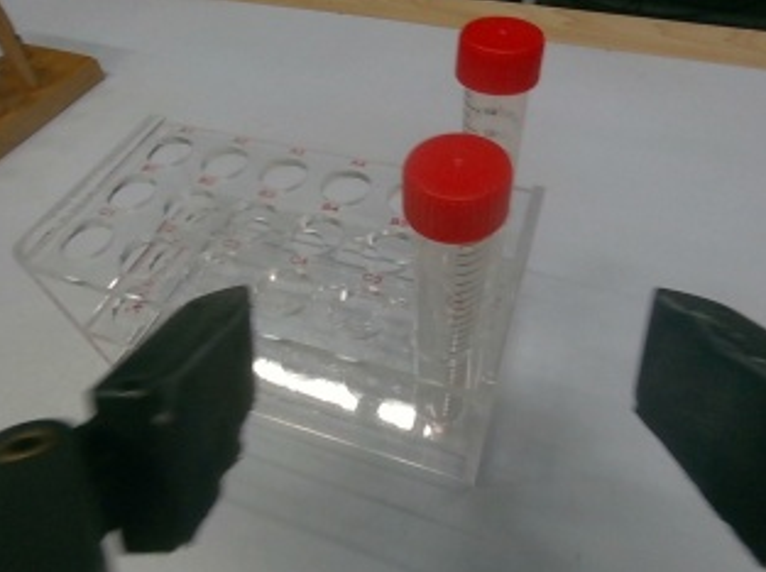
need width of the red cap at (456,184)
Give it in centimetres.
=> 1.9 cm
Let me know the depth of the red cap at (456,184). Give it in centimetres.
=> 9.5 cm
